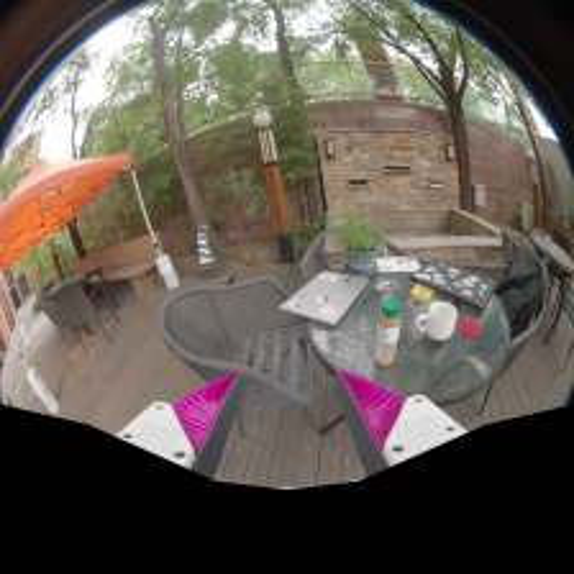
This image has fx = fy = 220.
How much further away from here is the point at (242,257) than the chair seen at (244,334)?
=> 233 cm.
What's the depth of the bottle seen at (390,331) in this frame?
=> 46 cm.
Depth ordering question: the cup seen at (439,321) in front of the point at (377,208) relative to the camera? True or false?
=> True.
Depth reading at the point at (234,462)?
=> 89 cm.
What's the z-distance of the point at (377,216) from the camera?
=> 346 cm.
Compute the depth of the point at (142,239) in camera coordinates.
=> 292 cm.
